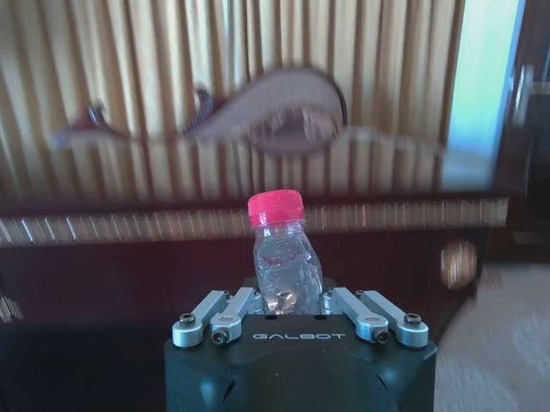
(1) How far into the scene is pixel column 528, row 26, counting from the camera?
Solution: Maybe 136.4cm.
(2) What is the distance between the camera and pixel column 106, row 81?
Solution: The depth is 214.9cm.
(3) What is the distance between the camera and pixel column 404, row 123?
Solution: Estimated at 230.1cm.
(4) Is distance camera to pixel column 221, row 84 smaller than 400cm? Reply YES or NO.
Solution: YES.
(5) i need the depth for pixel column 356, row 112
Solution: Somewhere near 229.0cm.
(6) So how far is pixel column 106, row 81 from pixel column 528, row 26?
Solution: About 225.2cm, straight-line.
